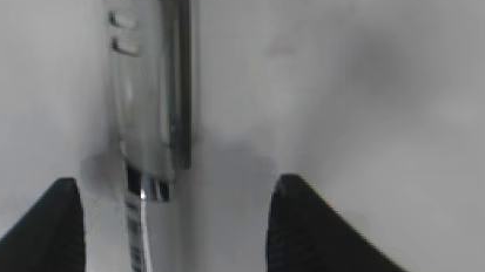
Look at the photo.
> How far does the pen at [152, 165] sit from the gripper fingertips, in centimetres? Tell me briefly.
The pen at [152, 165] lies roughly 1.1 centimetres from the fingertips.
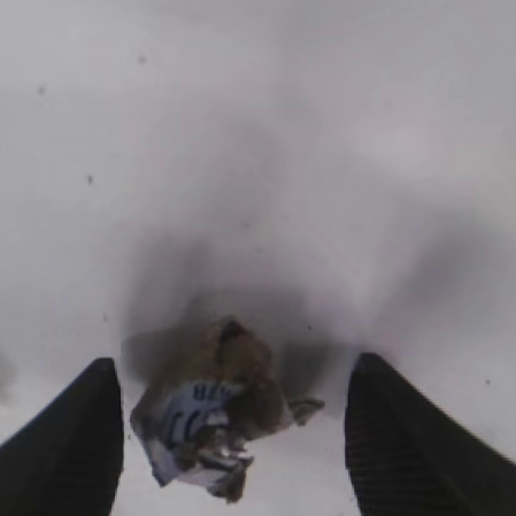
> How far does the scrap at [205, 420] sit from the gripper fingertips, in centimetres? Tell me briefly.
The scrap at [205, 420] lies roughly 2.0 centimetres from the fingertips.
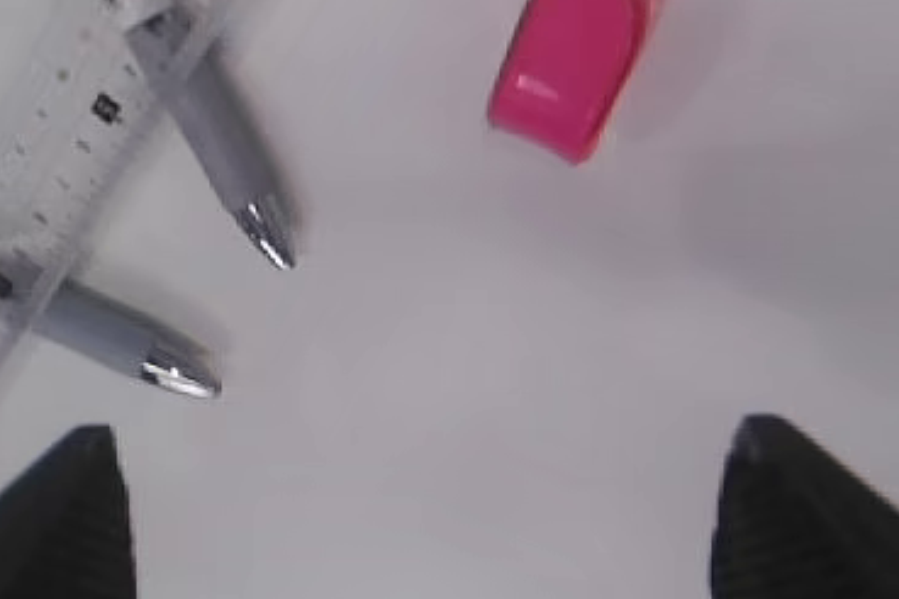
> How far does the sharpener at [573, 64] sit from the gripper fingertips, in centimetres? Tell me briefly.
The sharpener at [573, 64] lies roughly 8.0 centimetres from the fingertips.
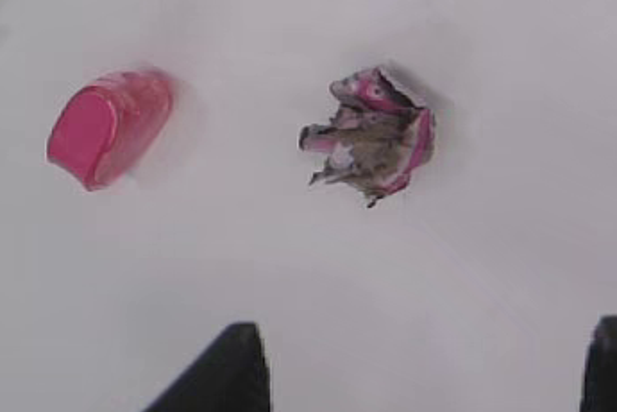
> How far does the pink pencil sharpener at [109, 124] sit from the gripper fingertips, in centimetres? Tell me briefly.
The pink pencil sharpener at [109, 124] lies roughly 18.0 centimetres from the fingertips.
